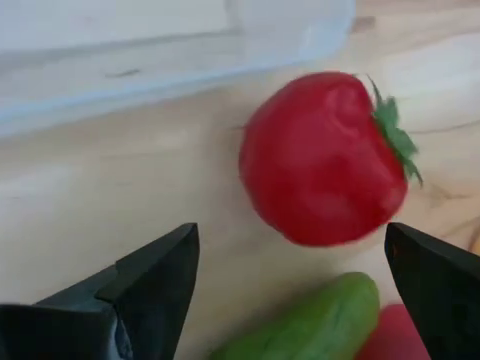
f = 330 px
(1) If you stretched a string from the green cucumber @ (315, 325) straight to the tabletop @ (60, 200), how long would it be in mm? Reply in plain English.
Solution: It's about 118 millimeters.
(2) Please work out how wide the red tomato @ (325, 155) is. Report lengths in mm. Reply in plain English.
Solution: About 59 millimeters across.
(3) Of the two, the red tomato @ (325, 155) and the green cucumber @ (315, 325), which is closest to the camera? Reply in plain English.
Solution: The red tomato, by the look of it.
(4) What's the range from the camera to the tabletop @ (60, 200) in mm? Reply in plain English.
Solution: 126 millimeters, roughly.
